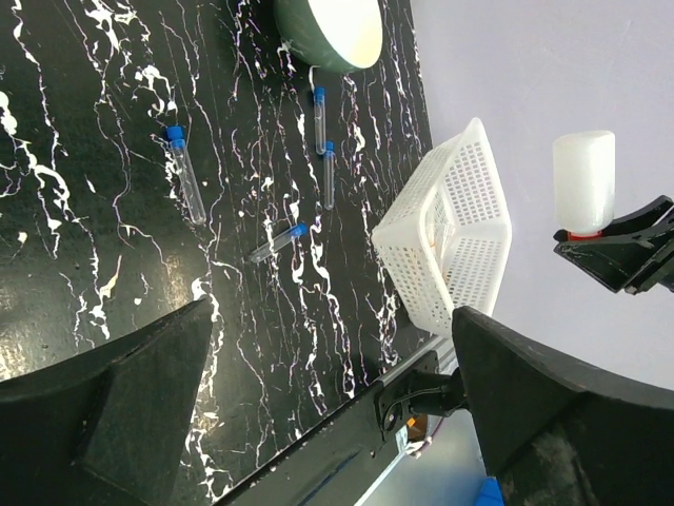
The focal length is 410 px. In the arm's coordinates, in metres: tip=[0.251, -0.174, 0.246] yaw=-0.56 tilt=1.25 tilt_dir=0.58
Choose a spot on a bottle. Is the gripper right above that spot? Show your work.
Bottle: at (583, 157)
Where the gripper would land: (75, 315)
Offset right in the image ~ 0.360 m
Offset up in the image ~ 0.174 m
Image right, in the arm's axes = (cos(yaw), sin(yaw)) = (cos(-0.56), sin(-0.56)) = (0.847, -0.531)
Image up, in the arm's axes = (-sin(yaw), cos(yaw)) = (0.531, 0.847)
Move = offset right * image right + offset up * image up = 0.360 * (0.847, -0.531) + 0.174 * (0.531, 0.847) = (0.397, -0.044) m
New position = tip + move = (0.251, -0.174) + (0.397, -0.044) = (0.648, -0.218) m
Length of the move = sqrt(0.397**2 + (-0.044)**2) = 0.399 m
Lined up (within 0.02 m)? 0.399 >= 0.02, so no
